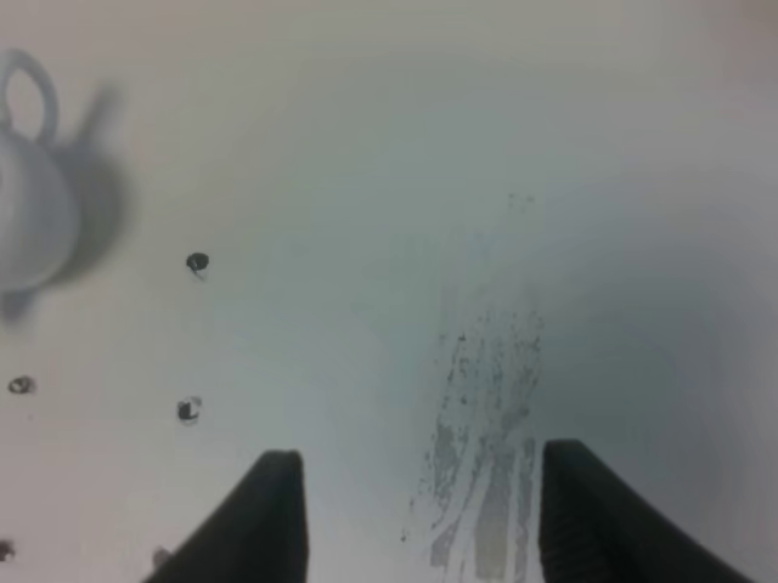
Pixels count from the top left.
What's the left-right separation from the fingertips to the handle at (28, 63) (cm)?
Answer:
18.7 cm to the left
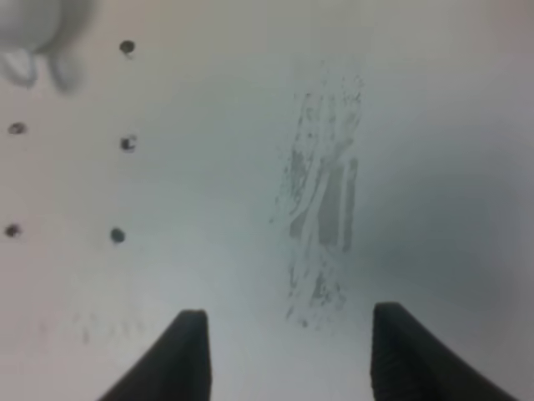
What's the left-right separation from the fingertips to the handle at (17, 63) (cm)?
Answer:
18.3 cm to the left
